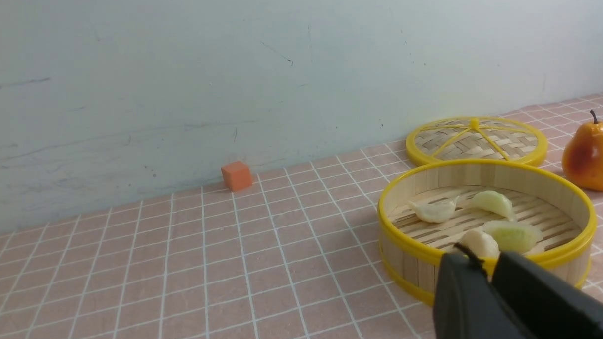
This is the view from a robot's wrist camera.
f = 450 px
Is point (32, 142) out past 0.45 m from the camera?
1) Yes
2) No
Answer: 1
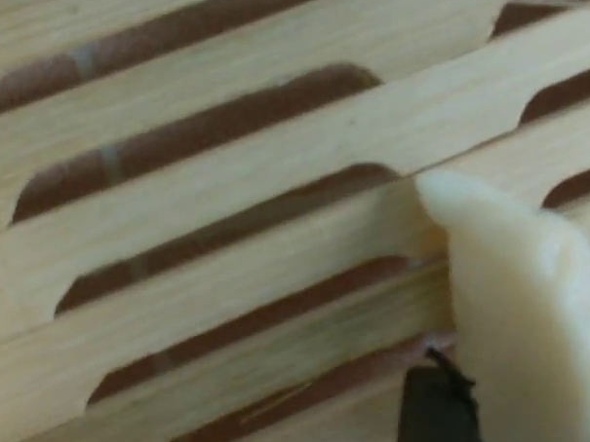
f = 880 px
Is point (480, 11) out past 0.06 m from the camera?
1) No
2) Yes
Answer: 2
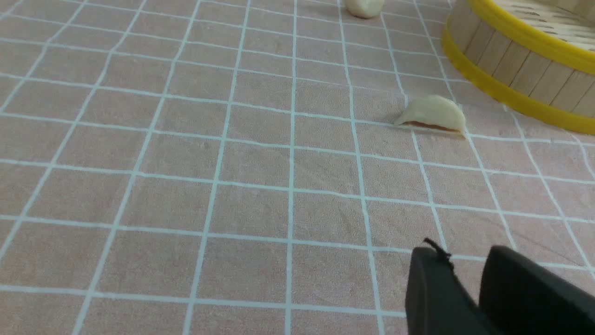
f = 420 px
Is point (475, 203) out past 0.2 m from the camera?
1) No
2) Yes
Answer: 2
